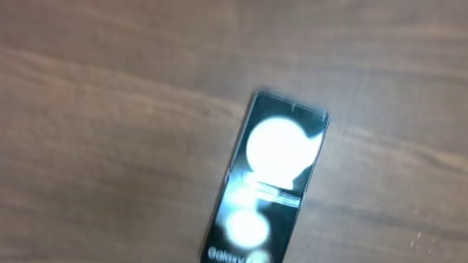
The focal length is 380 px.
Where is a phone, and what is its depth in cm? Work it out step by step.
Pixel: (285, 127)
Endpoints: (226, 175), (301, 199)
Size in the image = sqrt((301 - 226)**2 + (199 - 175)**2) = 79 px
Actual size ~ 6.9 cm
Distance from the camera = focal length * actual size / size in the image = 380 * 6.9 / 79 = 33.2 cm
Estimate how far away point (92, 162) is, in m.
0.317
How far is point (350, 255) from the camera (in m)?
0.355
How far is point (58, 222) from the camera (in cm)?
31.4
